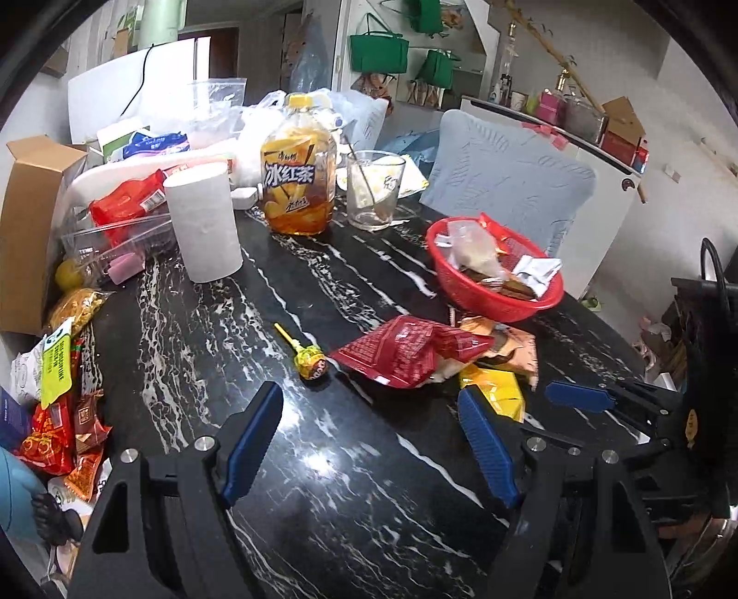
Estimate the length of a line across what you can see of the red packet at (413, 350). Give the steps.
Actual span ≈ 5.1 cm
Edge pixels: (397, 316), (427, 379)
Span in pixels = √((427 - 397)² + (379 - 316)²) = 70 px
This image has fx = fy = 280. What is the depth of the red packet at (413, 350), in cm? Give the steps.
Distance = focal length × actual span / span in pixels = 280 × 5.1 / 70 = 20.4 cm
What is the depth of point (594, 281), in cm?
180.9
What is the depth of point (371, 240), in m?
0.396
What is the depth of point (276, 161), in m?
0.305
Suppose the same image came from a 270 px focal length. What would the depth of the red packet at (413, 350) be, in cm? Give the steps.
Distance = focal length × actual span / span in pixels = 270 × 5.1 / 70 = 19.7 cm
